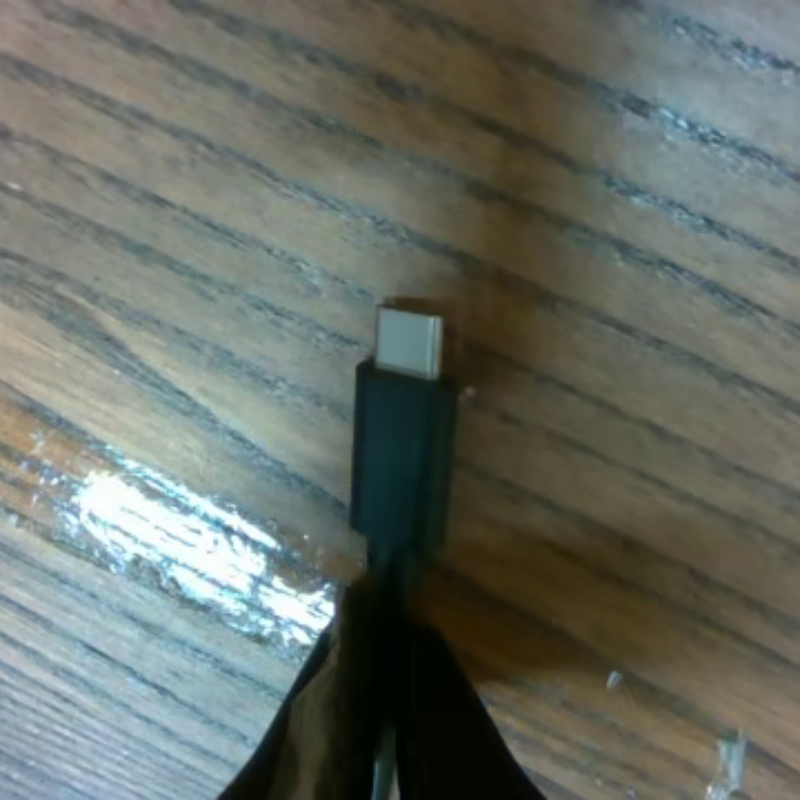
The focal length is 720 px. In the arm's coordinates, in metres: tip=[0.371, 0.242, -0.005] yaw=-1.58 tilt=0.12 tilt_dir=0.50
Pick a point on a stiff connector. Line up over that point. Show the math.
Stiff connector: at (407, 378)
Spot straight below the gripper: (402, 644)
Gap right in the image ≈ 0.002 m
Gap up in the image ≈ 0.038 m
Image right, in the arm's axes = (cos(yaw), sin(yaw)) = (cos(-1.58), sin(-1.58)) = (-0.009, -1.000)
Image up, in the arm's axes = (-sin(yaw), cos(yaw)) = (1.000, -0.009)
Move = gap right · image right + gap up · image up = 0.002 · (-0.009, -1.000) + 0.038 · (1.000, -0.009) = (0.038, -0.002) m
Target = tip + move = (0.371, 0.242) + (0.038, -0.002) = (0.409, 0.240) m
Distance to move = √(0.038² + (-0.002)²) = 0.038 m
Lined up to begin with (within 0.02 m)? 0.038 ≥ 0.02, so no
